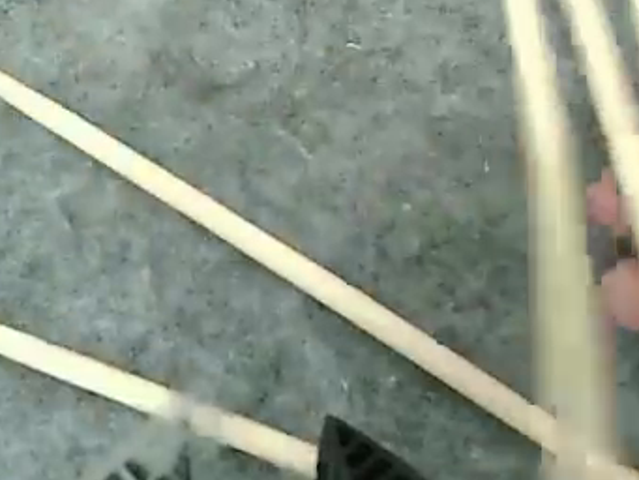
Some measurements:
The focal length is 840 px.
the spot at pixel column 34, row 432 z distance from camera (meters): 0.151
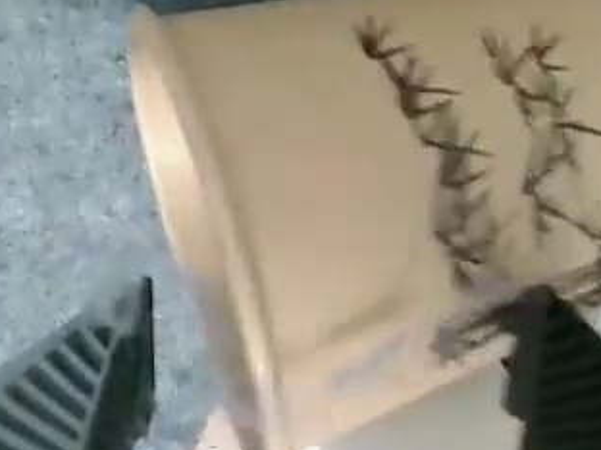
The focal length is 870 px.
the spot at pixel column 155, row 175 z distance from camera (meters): 0.159
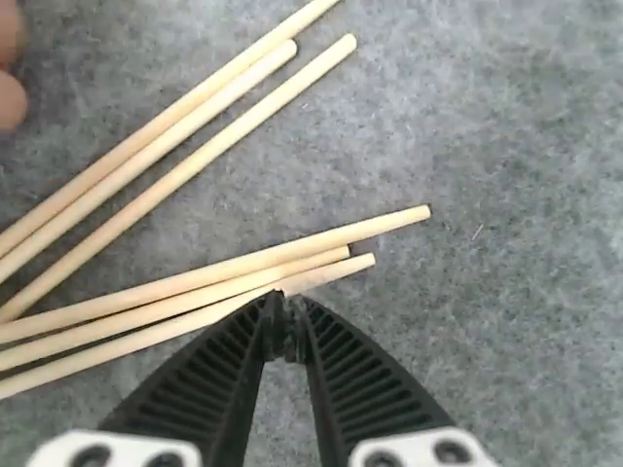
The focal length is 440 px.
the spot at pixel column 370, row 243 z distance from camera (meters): 0.138
